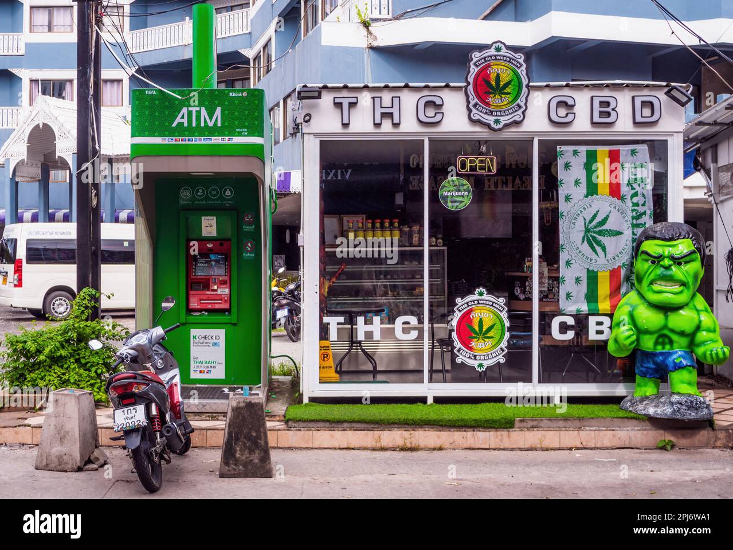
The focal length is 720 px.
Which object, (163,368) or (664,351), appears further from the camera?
(664,351)

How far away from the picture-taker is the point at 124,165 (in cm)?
2286

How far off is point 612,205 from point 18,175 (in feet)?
67.2

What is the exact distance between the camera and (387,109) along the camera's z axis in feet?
24.3

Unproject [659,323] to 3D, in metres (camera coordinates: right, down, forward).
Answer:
(2.83, 0.47, 6.91)

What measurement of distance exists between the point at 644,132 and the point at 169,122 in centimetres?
487

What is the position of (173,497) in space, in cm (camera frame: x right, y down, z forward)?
(-139, 160, 516)

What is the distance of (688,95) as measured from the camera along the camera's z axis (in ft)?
24.0

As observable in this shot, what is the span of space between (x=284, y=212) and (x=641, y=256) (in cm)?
1468

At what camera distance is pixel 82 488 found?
213 inches

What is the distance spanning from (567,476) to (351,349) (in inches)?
108

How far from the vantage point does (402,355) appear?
307 inches

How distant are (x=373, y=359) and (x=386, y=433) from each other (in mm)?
1230

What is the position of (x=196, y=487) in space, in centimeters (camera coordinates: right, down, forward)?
(-129, 161, 543)

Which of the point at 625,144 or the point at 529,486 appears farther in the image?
the point at 625,144

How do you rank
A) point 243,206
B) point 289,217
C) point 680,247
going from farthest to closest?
point 289,217 → point 243,206 → point 680,247

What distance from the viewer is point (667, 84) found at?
7.35 m

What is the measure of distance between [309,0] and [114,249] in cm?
833

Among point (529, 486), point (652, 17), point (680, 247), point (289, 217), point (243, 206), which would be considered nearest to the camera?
point (529, 486)

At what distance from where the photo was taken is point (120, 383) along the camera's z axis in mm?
5098

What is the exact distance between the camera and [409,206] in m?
7.78

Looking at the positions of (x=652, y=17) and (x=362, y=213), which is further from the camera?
(x=652, y=17)
